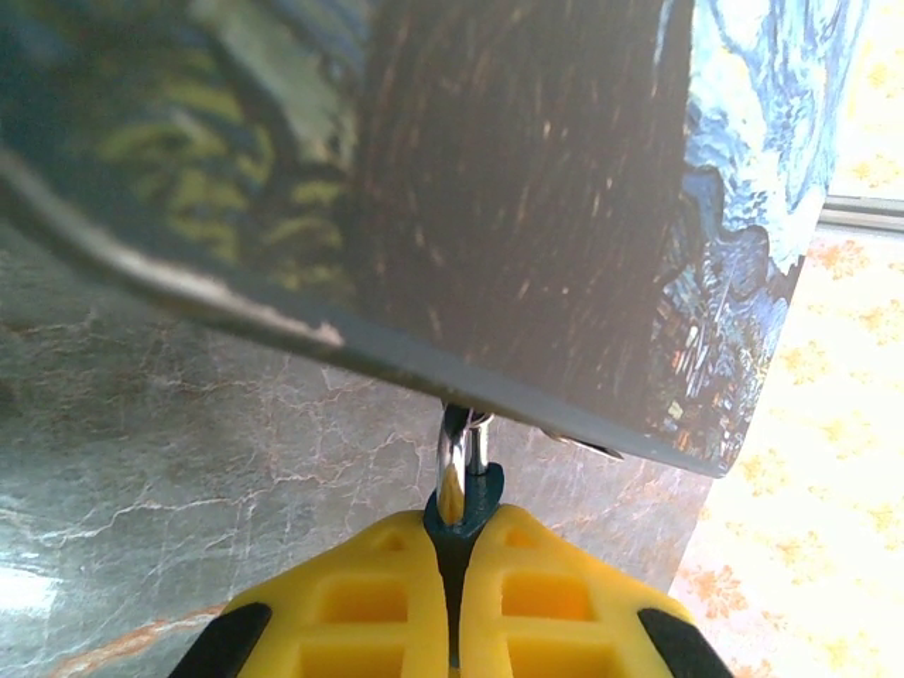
vertical distance from gripper axis to the greyish shackle at <455, 459> (end-effector frame)? Roughly is fine. up by 14 mm
Along the direction of approach, how far does the greyish shackle at <455, 459> lie ahead of the tips? Roughly is fine. 6 mm
